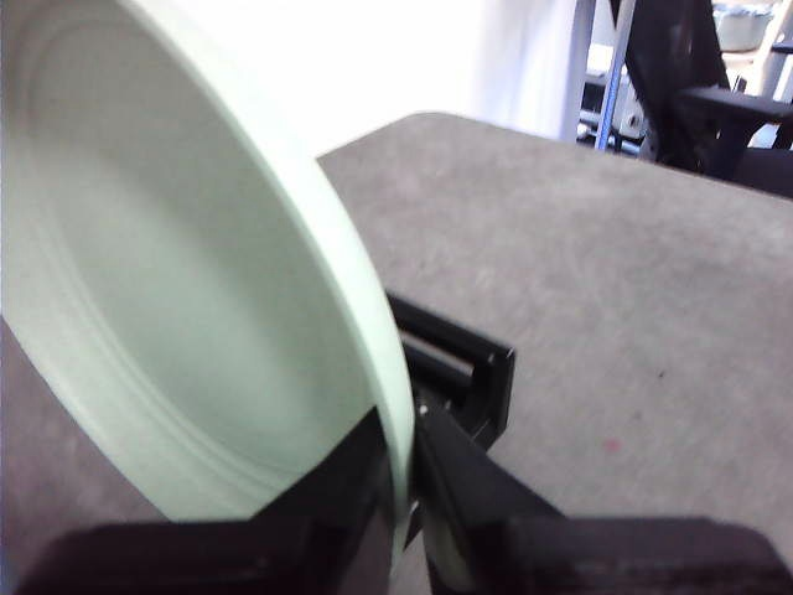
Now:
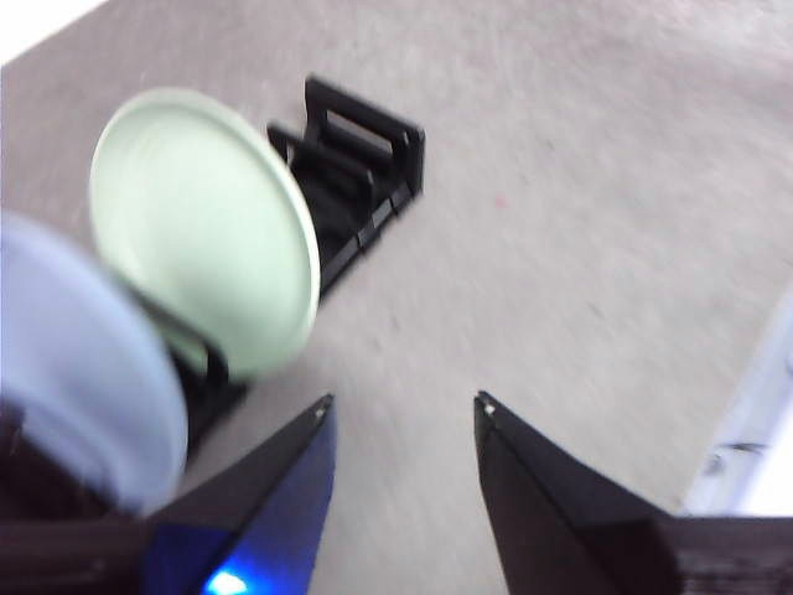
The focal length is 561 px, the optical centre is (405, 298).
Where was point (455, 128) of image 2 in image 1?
[540, 351]
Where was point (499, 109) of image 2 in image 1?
[591, 332]
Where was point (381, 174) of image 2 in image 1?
[456, 402]
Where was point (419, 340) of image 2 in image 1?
out of view
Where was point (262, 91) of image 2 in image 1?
hidden
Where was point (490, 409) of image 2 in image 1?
on the gripper
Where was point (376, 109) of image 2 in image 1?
[455, 324]
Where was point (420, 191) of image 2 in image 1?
[507, 425]
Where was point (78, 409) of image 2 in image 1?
out of view
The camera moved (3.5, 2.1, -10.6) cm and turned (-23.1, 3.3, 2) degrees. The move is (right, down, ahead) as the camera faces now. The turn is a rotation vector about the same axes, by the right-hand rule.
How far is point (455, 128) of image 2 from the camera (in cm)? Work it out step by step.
Match in image 1: (540, 351)
Lens distortion: small
Without the rotation = (540, 351) rotated by (23.1, -3.3, -2) degrees = (509, 115)
Shift in x = 509 - 455 = 54 px
Pixels from centre = 509 - 405 = 104 px
Depth = (focal length · move right - pixels from centre · move ahead) / shift = (561 · 3.5 - 104 · (-10.6)) / 54 = (1963.5 - (-1102.4)) / 54 = 3065.9 / 54 = 56.8 cm
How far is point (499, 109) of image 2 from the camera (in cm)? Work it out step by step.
Match in image 1: (591, 332)
Lens distortion: small
Without the rotation = (591, 332) rotated by (23.1, -3.3, -2) degrees = (563, 93)
Shift in x = 563 - 499 = 64 px
Pixels from centre = 563 - 405 = 158 px
Depth = (focal length · move right - pixels from centre · move ahead) / shift = (561 · 3.5 - 158 · (-10.6)) / 64 = (1963.5 - (-1674.8)) / 64 = 3638.3 / 64 = 56.8 cm
